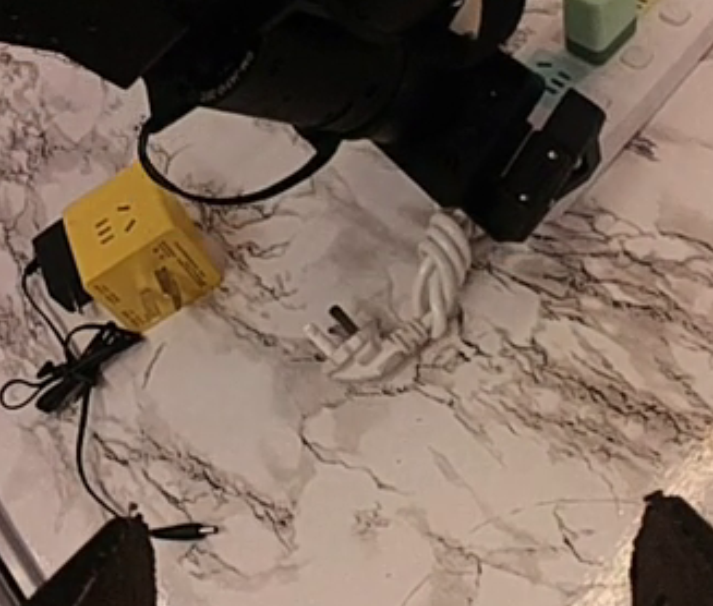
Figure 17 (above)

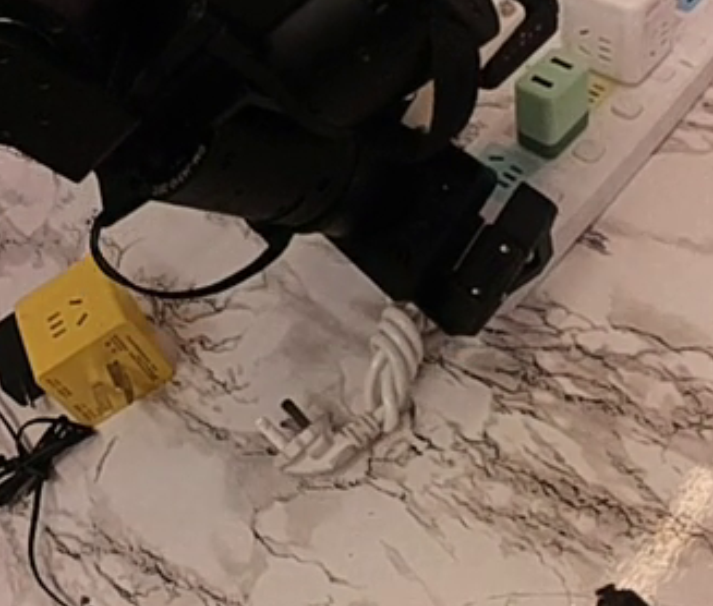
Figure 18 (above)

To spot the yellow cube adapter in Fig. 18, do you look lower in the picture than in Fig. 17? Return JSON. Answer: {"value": "yes"}
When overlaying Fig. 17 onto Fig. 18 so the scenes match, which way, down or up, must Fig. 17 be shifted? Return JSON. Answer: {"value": "down"}
